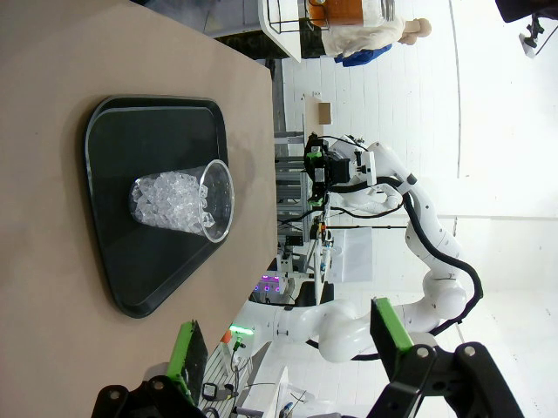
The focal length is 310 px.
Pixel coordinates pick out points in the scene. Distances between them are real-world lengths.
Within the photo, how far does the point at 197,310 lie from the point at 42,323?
325 millimetres

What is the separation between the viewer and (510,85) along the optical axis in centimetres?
278.8

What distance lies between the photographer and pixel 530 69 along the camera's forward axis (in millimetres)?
2621

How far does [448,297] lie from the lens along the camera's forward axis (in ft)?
2.241

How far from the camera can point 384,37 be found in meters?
1.871

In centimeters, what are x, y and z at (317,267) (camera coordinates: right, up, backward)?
(23.2, -31.0, -238.3)

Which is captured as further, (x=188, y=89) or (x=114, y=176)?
(x=188, y=89)

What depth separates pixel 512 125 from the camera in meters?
2.934

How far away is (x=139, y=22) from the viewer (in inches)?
11.88

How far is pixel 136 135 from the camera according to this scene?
34.4cm

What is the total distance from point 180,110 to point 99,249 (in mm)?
243

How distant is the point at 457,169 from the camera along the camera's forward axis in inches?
130.62

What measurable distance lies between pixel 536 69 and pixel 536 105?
48.1cm

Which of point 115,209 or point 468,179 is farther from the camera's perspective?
point 468,179

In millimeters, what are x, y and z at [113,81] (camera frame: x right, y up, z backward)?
(-196, 165, -291)

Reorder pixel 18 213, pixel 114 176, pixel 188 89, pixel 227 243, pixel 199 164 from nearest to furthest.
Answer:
pixel 18 213, pixel 114 176, pixel 188 89, pixel 199 164, pixel 227 243

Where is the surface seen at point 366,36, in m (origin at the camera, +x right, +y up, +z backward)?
(0.551, 1.335, -1.867)

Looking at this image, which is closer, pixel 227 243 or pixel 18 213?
pixel 18 213

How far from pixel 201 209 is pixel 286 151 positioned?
10.456 ft

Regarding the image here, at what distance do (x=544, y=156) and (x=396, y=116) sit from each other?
2.019 m

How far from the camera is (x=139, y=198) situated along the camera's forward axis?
331 mm

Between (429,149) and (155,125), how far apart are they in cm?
359.4

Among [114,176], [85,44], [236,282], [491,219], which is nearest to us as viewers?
[85,44]
